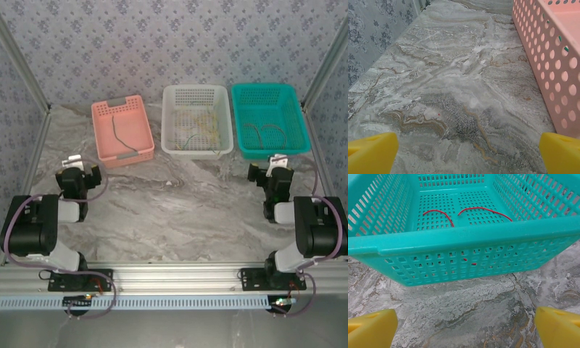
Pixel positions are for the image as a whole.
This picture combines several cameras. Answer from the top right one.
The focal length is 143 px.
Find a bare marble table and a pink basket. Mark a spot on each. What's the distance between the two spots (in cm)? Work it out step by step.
Bare marble table: at (456, 90), depth: about 18.9 cm
Pink basket: at (551, 54), depth: about 14.2 cm
Offset in the image plane: about 10.5 cm
Depth offset = 18.9 - 14.2 = 4.7 cm
Total distance = sqrt(offset in the image plane^2 + depth offset^2) = sqrt(10.5^2 + 4.7^2) = 11.5 cm
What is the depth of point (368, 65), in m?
0.304
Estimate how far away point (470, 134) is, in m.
0.152
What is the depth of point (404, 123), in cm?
16.5
